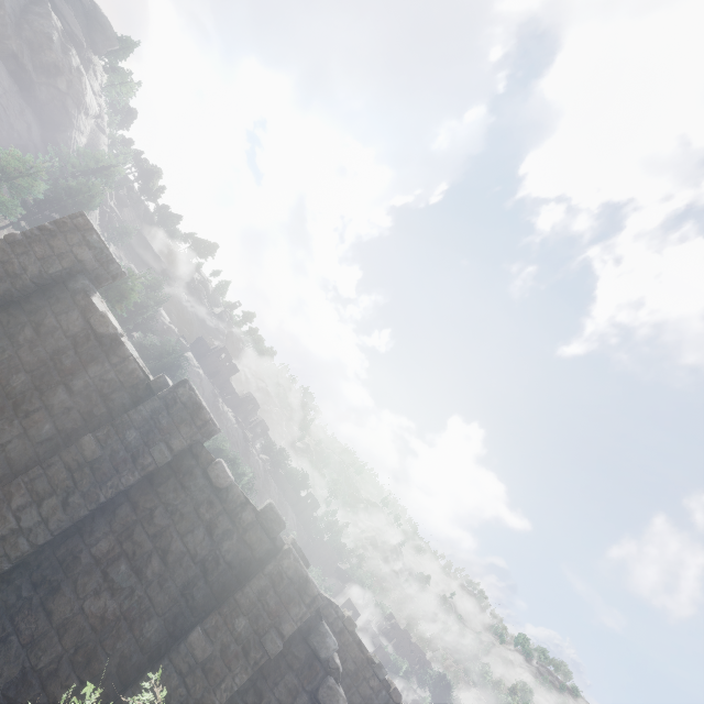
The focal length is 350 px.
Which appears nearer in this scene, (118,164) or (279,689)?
(279,689)

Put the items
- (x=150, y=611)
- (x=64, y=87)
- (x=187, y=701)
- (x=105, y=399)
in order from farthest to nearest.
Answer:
(x=64, y=87), (x=105, y=399), (x=150, y=611), (x=187, y=701)

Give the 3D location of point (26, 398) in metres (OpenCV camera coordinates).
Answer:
(-6.80, 0.98, 7.37)

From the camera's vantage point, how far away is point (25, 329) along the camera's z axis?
25.6ft

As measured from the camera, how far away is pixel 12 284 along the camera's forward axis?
301 inches

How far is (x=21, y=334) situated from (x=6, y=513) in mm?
3694

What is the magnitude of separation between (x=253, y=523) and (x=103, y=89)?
3931 inches

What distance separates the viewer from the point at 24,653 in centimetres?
618

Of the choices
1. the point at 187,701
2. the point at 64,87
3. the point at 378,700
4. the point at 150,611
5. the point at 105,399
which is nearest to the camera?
the point at 187,701

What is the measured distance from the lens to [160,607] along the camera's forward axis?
6832 millimetres

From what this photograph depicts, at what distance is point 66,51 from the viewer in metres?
44.1

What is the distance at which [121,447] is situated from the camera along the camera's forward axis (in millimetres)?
7156

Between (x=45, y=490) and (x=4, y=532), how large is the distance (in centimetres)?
84

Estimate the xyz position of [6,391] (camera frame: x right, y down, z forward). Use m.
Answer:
(-7.20, 0.81, 7.32)

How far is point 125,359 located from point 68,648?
17.9ft

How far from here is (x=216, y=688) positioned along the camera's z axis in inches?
251

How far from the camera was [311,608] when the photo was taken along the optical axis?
711 centimetres

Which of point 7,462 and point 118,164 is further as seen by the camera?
point 118,164

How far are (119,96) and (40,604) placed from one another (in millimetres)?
99903

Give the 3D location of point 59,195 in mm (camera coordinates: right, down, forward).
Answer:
(-27198, -14598, 32781)

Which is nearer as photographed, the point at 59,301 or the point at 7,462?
the point at 7,462

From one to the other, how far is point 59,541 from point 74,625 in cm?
149

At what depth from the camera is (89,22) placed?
5769cm
